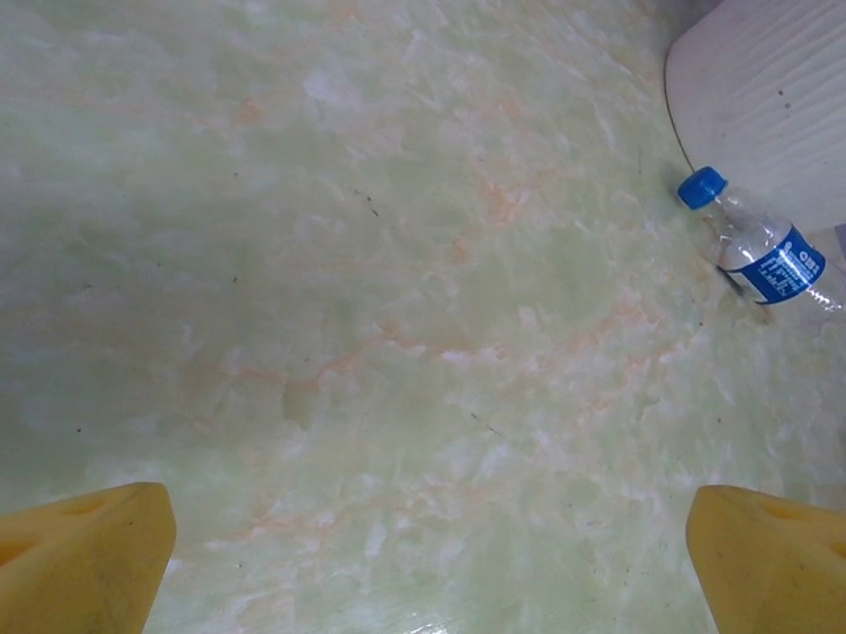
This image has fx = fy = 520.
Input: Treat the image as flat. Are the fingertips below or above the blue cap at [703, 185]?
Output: below
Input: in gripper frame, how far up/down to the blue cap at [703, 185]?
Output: down 3.0cm
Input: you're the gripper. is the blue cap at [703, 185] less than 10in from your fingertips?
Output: no
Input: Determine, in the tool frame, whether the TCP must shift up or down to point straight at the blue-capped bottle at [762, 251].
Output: down
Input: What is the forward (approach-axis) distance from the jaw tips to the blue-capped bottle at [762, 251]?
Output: 29.4cm
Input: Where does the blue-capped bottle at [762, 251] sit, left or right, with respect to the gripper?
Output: right
